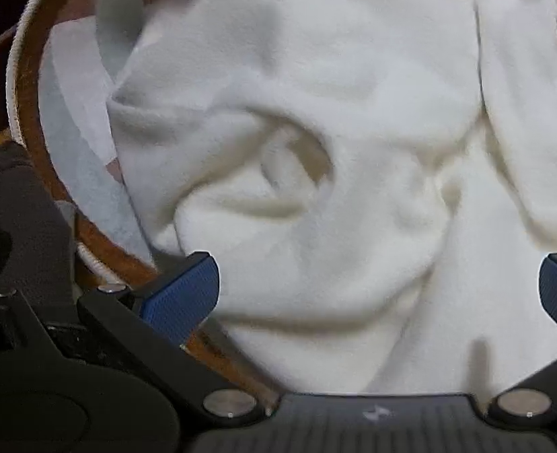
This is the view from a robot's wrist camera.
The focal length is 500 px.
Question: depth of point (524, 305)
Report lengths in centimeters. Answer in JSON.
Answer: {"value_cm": 23.1}

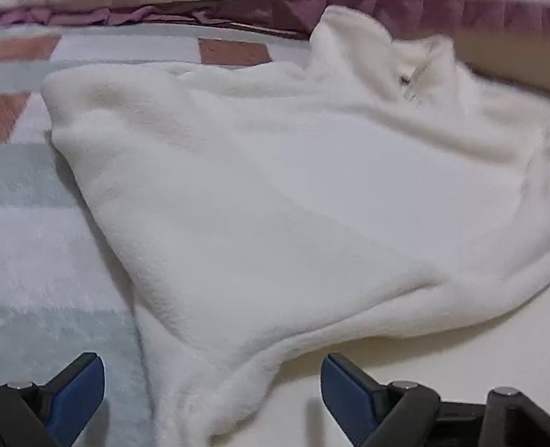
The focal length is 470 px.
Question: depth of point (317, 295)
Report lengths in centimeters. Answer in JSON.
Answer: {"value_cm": 17.3}

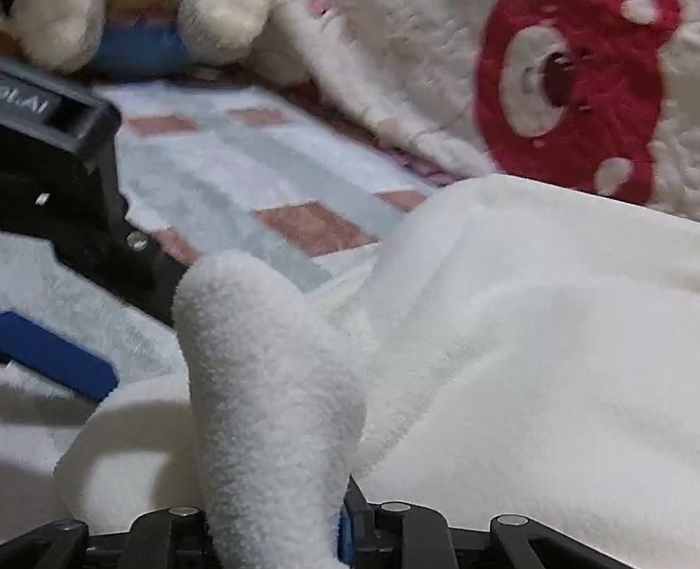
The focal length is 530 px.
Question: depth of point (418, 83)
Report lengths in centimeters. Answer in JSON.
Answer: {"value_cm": 57.0}

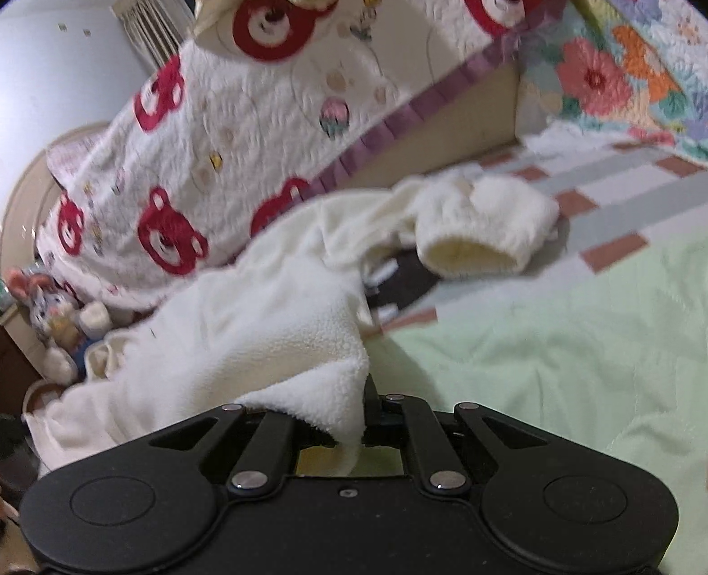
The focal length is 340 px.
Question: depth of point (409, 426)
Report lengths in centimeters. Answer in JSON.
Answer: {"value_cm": 7.8}

